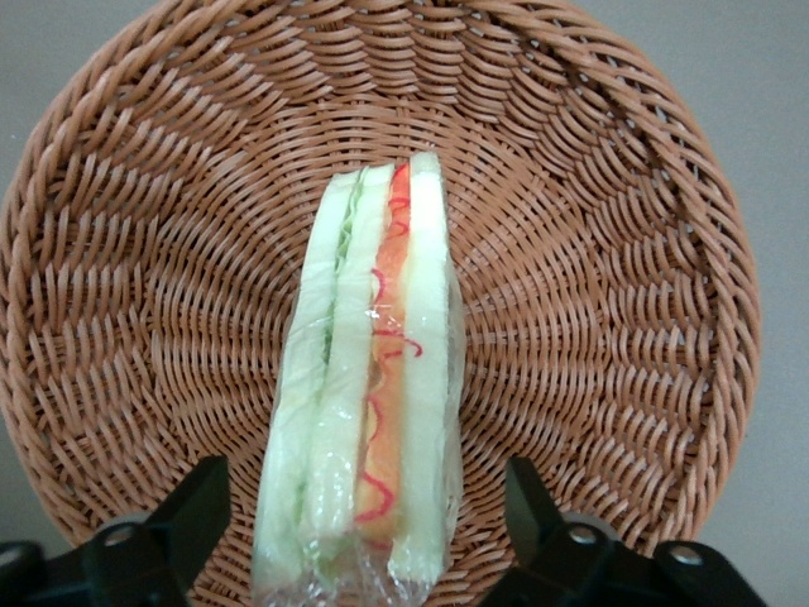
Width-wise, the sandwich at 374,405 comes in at 2.1 in.
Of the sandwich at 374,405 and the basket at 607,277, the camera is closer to the sandwich.
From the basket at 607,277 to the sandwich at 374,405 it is 5.4 in.
